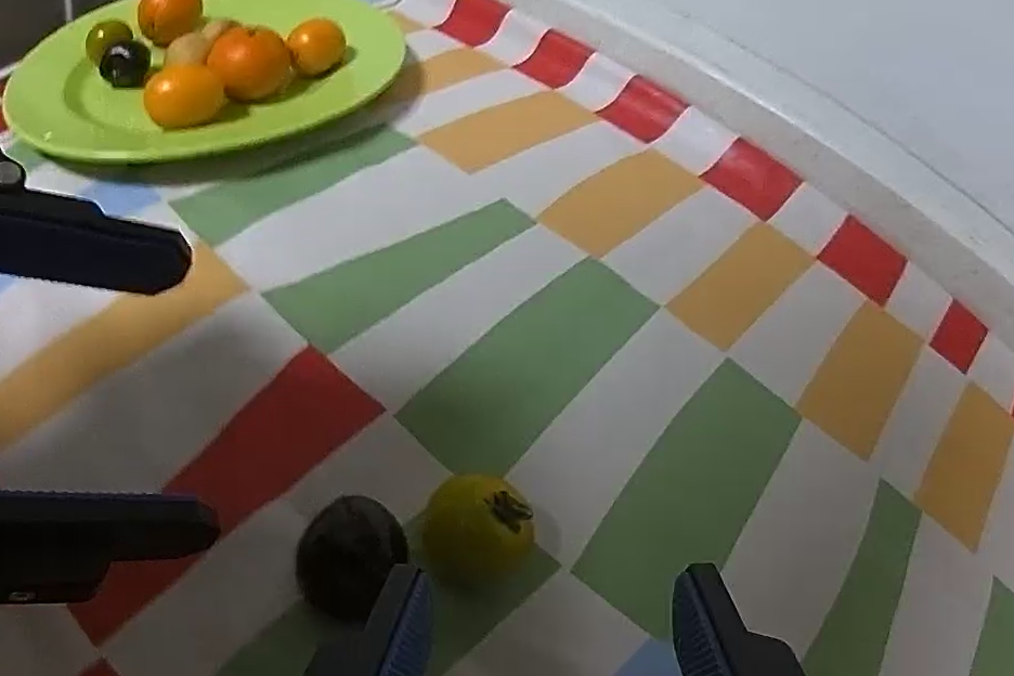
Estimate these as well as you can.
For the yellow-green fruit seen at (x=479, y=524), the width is 2.8cm.
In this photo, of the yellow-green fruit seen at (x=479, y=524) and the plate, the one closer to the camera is the yellow-green fruit.
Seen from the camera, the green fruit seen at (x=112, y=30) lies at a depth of 26.1cm.
